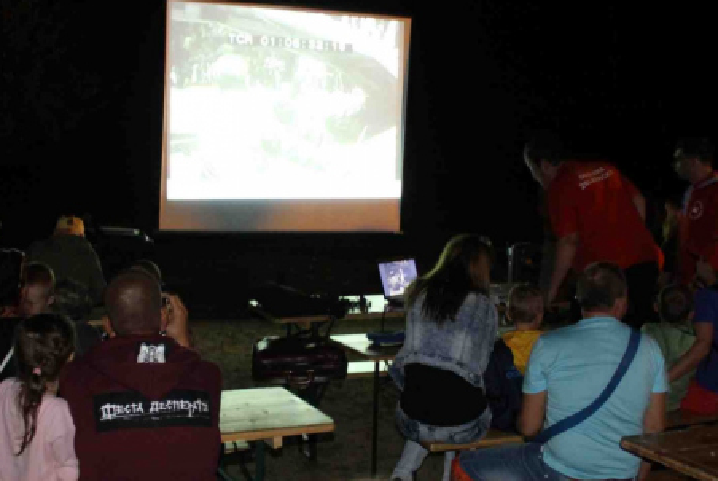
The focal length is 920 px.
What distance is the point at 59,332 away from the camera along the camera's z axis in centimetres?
297

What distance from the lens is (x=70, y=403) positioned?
2.70 m

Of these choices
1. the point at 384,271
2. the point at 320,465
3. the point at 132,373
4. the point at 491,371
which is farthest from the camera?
the point at 384,271

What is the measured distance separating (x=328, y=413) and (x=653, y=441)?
315cm

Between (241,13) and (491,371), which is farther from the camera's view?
(241,13)

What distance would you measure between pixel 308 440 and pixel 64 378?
2.67 m

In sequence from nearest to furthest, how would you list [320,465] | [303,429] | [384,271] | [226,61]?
[303,429], [320,465], [384,271], [226,61]

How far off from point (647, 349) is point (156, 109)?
9442 millimetres

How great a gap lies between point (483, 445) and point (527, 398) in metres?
0.66

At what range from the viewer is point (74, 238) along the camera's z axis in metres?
6.07

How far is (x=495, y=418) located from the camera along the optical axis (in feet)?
14.5

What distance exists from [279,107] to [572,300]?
5.10 metres

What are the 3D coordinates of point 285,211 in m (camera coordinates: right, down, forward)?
(-0.86, -0.34, 10.85)

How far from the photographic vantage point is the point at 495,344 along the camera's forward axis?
4384mm

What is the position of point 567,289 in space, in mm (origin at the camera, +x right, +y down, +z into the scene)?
(1737, 408, 7697)

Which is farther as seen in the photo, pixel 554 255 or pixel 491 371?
pixel 554 255

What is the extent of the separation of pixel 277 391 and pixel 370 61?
24.6ft

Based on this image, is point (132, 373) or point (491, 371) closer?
point (132, 373)

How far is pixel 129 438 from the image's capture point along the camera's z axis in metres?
2.64

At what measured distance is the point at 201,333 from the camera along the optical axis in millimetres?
8890

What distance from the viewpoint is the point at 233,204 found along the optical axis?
1076 cm

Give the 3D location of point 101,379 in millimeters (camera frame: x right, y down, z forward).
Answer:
(-756, 408, 2677)

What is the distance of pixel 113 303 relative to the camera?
289 cm
